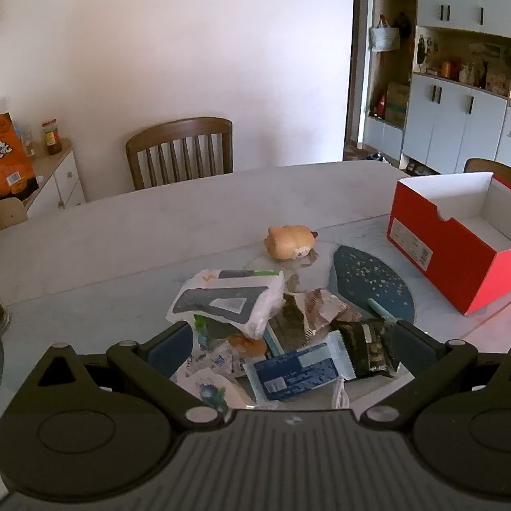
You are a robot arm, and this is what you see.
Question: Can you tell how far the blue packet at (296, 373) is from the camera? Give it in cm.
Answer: 27.9cm

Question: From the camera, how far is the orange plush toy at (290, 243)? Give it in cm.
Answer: 43.6cm

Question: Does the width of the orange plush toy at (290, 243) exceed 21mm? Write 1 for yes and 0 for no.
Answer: 1

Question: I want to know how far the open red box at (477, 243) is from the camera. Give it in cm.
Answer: 33.0cm

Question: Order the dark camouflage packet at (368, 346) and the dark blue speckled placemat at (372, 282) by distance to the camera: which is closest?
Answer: the dark camouflage packet

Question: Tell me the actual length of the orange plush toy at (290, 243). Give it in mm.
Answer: 76mm

